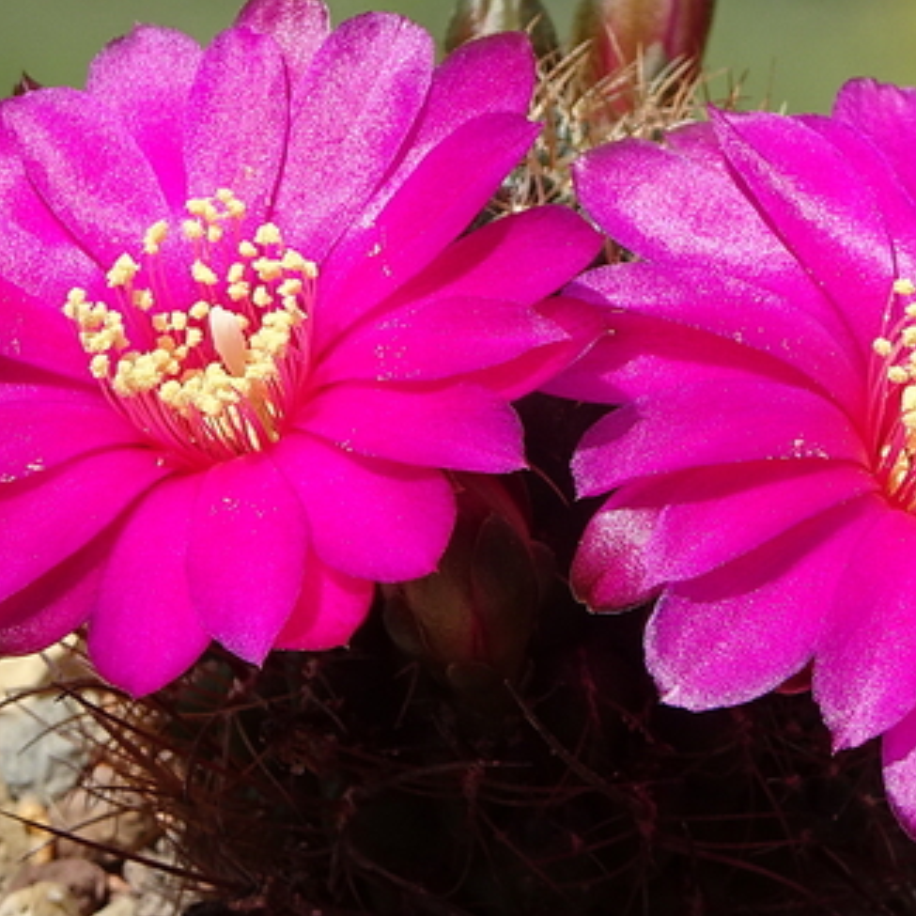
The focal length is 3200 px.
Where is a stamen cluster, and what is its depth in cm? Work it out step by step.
Location: (207, 336)
Edges: (187, 449), (221, 190)
Size in pixels = √((221 − 187)² + (449 − 190)²) = 261 px
Real size ≈ 1.2 cm
Distance = focal length × real size ÷ size in pixels = 3200 × 1.2 ÷ 261 = 14.7 cm
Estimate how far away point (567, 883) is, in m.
0.155
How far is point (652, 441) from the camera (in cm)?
13.5
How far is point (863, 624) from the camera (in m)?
0.135
